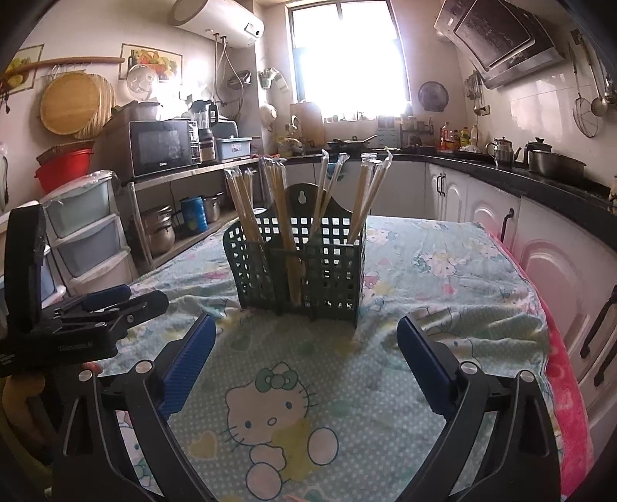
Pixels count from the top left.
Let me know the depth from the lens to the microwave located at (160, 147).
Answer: 34.8in
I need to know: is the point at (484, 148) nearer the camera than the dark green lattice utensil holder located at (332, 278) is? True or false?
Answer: false
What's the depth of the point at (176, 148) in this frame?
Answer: 38.9in
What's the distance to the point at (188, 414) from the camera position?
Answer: 6.8in
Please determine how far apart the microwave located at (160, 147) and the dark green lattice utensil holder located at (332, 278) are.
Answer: 42.7in
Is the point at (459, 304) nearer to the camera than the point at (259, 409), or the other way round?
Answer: the point at (259, 409)
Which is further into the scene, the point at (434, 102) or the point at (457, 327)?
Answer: the point at (434, 102)
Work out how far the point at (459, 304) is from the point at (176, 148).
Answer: 50.3in
